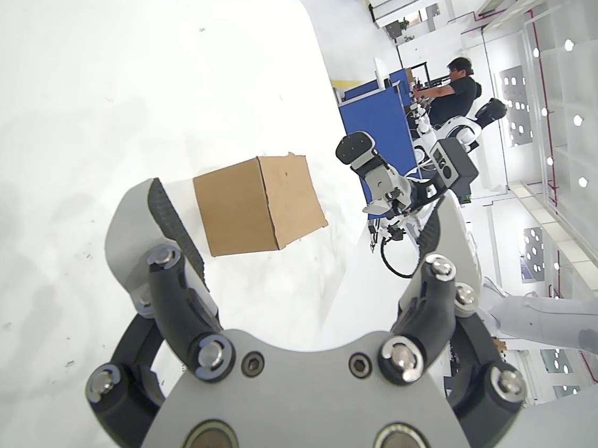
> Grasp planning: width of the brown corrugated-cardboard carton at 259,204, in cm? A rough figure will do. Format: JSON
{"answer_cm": 8}
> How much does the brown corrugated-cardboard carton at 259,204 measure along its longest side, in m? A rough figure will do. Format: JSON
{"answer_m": 0.11}
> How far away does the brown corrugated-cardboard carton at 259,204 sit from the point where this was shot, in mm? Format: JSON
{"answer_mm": 213}
